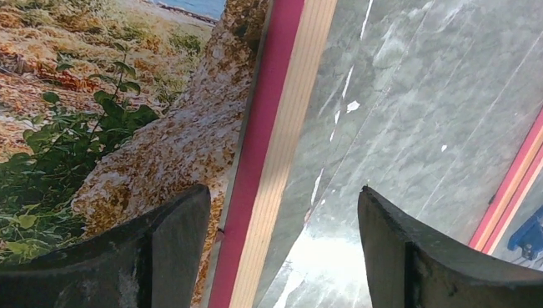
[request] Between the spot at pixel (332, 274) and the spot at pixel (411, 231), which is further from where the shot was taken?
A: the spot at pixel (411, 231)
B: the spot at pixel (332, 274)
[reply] B
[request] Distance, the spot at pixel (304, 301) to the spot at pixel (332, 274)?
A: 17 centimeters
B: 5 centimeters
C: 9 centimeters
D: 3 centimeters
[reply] D
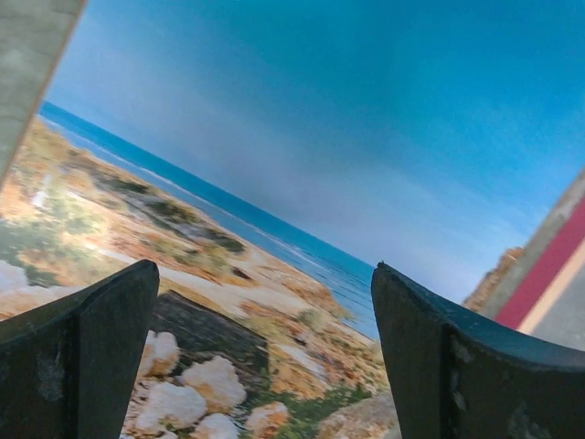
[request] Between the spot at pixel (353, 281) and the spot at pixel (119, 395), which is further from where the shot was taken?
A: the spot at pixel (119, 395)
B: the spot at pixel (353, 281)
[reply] B
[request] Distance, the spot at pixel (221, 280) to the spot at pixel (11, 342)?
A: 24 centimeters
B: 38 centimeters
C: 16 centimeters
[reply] C
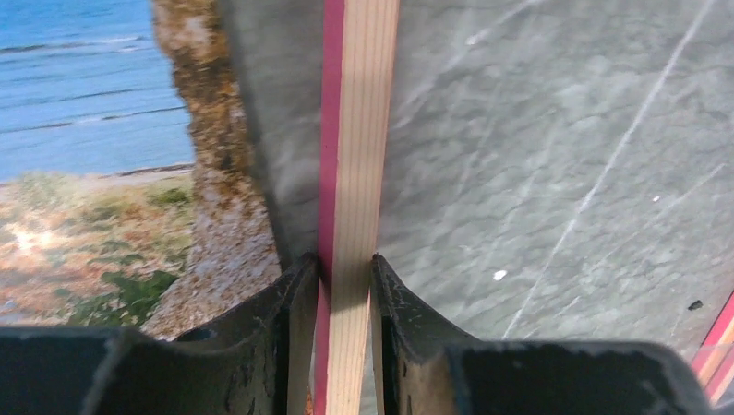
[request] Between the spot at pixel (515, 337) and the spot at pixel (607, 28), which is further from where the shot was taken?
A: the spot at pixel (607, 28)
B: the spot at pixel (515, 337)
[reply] B
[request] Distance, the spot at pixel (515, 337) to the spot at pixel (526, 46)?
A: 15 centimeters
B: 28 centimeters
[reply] A
